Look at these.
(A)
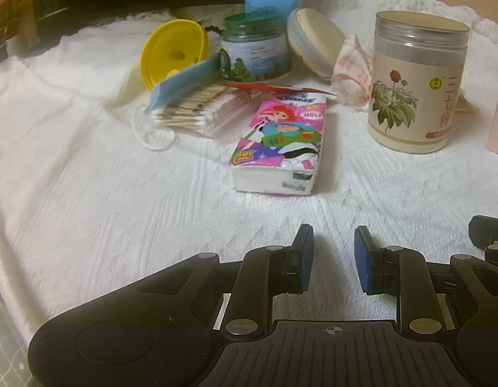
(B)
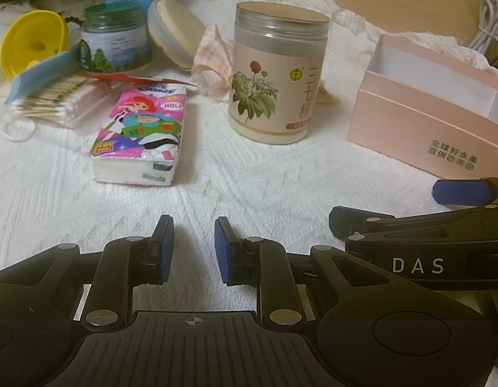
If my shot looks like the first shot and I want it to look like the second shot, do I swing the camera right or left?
right
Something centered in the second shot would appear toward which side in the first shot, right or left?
right
